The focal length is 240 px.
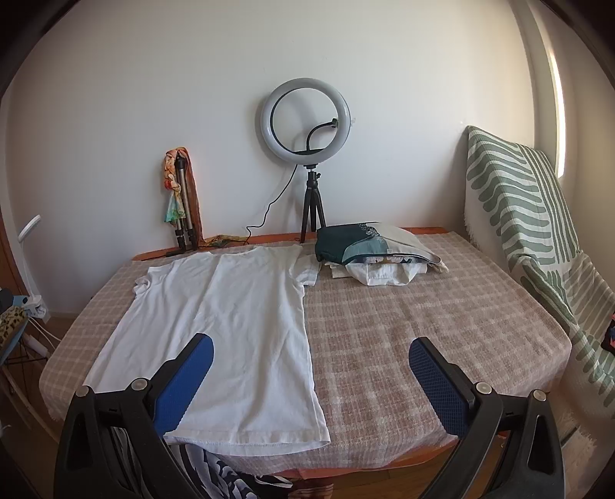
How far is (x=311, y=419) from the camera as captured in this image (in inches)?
9.57

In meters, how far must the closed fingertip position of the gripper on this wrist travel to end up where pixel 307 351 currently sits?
0.224

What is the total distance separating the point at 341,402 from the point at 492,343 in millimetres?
279

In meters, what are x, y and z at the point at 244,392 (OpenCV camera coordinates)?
(-0.087, 0.168, 0.275)

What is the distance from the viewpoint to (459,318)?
369 mm

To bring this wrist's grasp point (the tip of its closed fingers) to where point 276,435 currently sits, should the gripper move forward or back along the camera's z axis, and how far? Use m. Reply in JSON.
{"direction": "forward", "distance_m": 0.094}

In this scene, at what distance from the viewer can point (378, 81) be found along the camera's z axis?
53.8cm

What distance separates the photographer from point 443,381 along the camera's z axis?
0.232 feet

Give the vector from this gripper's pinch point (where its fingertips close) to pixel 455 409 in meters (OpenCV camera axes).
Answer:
(0.049, 0.013, -0.070)

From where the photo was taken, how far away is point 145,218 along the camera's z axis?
2.258 feet

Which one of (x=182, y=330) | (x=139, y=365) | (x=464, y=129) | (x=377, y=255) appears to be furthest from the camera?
(x=464, y=129)

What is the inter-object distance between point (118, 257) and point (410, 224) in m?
1.162

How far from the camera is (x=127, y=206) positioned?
0.655 metres

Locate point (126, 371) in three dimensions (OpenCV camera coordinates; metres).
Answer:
(-0.313, 0.180, 0.282)

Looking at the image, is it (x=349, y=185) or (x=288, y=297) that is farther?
(x=349, y=185)

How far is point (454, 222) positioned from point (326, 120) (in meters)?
0.614

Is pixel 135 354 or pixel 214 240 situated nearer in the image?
pixel 135 354

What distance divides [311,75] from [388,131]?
0.960 ft

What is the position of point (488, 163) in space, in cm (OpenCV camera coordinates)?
(58.6, -33.7, 56.1)

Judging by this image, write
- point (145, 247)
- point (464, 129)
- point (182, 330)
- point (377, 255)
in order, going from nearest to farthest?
point (182, 330) → point (377, 255) → point (464, 129) → point (145, 247)

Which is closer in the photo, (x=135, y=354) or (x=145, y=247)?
(x=135, y=354)

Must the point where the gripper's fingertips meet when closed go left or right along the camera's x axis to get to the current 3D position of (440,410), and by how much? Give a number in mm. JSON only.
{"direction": "right", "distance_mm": 49}

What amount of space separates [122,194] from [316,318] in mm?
805

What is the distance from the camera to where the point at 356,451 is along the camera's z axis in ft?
0.690

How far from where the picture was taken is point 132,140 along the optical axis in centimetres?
54.3

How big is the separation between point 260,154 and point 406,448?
75.3 centimetres

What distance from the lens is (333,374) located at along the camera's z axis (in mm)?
302
